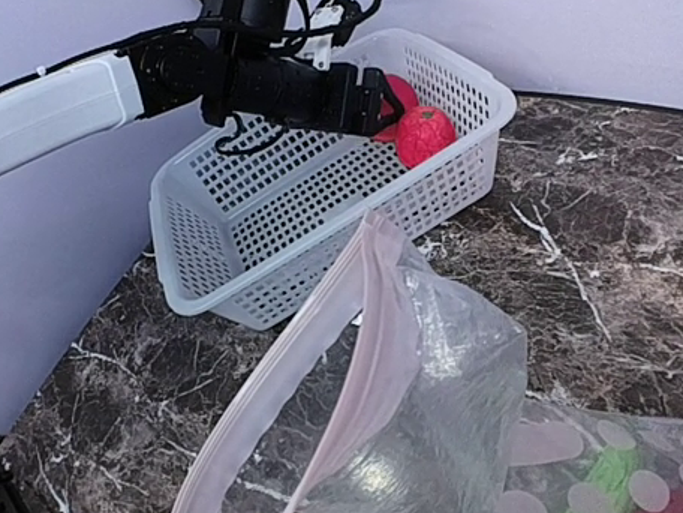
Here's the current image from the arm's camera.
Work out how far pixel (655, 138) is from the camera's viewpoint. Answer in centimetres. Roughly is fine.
Around 45 cm
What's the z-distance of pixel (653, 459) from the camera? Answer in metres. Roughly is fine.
Around 0.28 m
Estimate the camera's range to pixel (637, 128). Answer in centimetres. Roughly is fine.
Around 47 cm
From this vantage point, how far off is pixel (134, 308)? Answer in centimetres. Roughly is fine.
Around 61 cm
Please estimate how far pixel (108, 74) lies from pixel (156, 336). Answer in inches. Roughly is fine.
Around 13 in
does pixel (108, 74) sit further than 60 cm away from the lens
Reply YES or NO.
NO
